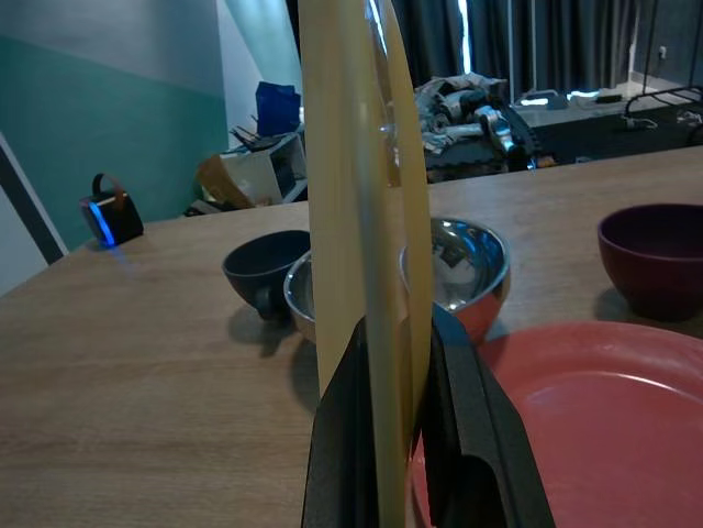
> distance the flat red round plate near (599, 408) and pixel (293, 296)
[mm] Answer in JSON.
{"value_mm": 217}
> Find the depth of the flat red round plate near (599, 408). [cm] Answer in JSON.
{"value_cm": 25.5}
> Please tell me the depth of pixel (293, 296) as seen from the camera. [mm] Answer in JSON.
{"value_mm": 349}
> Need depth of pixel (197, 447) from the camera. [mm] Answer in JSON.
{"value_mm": 304}
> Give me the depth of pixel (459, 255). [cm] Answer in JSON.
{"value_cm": 33.8}
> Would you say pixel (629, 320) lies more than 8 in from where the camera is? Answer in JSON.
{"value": true}
